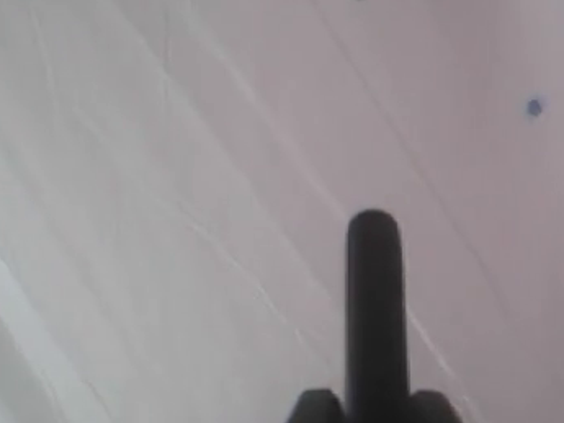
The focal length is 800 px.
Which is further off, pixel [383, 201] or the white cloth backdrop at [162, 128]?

the white cloth backdrop at [162, 128]

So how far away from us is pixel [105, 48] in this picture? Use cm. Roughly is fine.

54 centimetres

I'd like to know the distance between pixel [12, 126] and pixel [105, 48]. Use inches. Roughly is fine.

5 inches

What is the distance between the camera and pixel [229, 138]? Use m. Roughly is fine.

0.50 metres

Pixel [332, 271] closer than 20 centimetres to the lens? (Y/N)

N

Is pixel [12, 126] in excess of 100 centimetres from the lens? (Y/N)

N

